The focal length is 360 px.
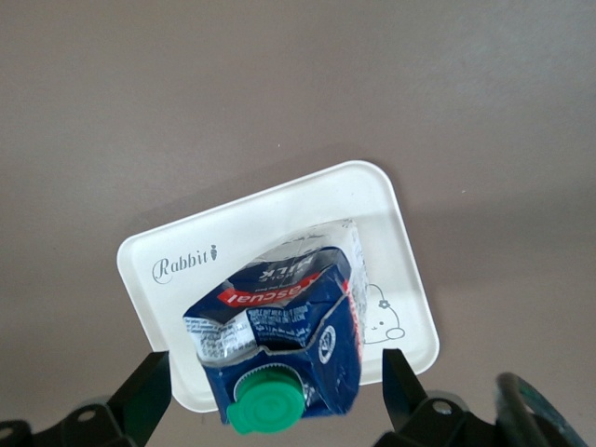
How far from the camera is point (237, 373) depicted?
161 mm

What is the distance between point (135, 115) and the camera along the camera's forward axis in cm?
36.8

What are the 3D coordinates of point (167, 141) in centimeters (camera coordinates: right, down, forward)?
(-13.6, -8.6, 36.7)

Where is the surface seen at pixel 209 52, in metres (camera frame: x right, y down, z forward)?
(-0.087, -0.164, 0.341)

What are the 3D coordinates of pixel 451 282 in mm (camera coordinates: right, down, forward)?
(144, 55, 342)

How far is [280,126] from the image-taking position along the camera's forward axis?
342 mm

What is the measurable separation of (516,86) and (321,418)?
381 mm

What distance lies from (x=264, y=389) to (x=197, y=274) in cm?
24.7

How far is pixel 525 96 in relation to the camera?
0.975 feet

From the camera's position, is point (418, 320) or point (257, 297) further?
point (418, 320)

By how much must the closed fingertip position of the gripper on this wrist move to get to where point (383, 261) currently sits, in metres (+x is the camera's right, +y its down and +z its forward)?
(0.090, -0.025, 0.180)

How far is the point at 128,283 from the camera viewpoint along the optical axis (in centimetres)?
40.0

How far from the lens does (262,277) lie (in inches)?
8.44

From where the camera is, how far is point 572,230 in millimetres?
311

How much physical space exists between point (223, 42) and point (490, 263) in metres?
0.32

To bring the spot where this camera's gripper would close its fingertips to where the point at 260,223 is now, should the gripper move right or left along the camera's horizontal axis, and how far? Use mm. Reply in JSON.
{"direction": "left", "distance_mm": 29}

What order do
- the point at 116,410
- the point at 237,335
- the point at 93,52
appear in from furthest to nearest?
the point at 93,52
the point at 237,335
the point at 116,410

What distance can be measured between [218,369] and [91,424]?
65mm

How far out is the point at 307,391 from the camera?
0.535 feet

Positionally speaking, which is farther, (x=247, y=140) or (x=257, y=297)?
(x=247, y=140)

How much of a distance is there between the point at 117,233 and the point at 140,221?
0.03 meters

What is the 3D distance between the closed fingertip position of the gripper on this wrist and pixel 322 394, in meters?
0.03

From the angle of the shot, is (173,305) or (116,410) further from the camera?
(173,305)

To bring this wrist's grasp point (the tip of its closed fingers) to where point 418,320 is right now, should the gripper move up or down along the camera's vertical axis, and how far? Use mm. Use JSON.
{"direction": "down", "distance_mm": 33}

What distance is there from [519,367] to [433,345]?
0.08m

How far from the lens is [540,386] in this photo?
0.34m

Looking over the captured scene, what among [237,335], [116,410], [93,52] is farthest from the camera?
[93,52]
